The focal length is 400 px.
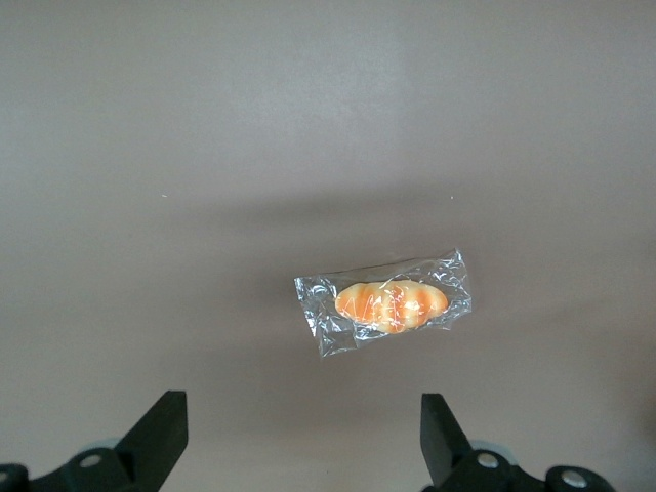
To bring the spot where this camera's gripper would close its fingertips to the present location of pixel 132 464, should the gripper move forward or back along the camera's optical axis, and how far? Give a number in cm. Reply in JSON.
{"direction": "back", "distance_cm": 5.4}

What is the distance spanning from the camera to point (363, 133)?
1.443ft

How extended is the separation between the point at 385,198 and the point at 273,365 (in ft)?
0.84

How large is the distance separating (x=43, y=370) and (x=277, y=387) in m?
0.30

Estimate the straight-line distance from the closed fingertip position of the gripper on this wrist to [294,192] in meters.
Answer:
0.32

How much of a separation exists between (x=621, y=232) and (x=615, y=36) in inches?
8.46

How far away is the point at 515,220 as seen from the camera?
46.6 centimetres

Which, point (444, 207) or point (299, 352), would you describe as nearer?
point (444, 207)

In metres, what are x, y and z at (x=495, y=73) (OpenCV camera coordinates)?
(0.177, -0.191, 0.424)

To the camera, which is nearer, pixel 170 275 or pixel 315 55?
pixel 315 55

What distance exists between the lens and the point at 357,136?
0.44 m

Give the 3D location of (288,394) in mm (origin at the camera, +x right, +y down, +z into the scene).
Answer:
(-56, 188, 525)

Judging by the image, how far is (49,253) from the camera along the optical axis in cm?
47.5

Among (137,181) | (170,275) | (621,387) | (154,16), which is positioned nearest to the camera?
(154,16)

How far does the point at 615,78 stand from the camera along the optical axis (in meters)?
0.43

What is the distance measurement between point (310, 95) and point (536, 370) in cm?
44.5

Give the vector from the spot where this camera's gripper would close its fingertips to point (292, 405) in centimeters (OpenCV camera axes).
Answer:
(-3.9, 15.3, 36.6)

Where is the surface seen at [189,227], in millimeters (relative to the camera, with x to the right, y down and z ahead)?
(-167, -29, 467)

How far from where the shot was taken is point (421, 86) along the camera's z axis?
427 millimetres

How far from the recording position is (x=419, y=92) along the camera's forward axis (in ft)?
1.41

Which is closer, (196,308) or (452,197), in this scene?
(452,197)

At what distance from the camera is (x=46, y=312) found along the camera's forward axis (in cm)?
49.4

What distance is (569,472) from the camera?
0.326 feet

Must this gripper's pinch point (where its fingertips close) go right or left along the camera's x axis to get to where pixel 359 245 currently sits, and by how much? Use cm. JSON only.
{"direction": "right", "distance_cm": 4.6}

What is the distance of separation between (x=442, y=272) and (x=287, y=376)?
23.9 cm

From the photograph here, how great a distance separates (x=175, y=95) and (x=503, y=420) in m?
0.58

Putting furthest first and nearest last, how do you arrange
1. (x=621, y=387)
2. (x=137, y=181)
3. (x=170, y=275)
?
(x=621, y=387) > (x=170, y=275) > (x=137, y=181)
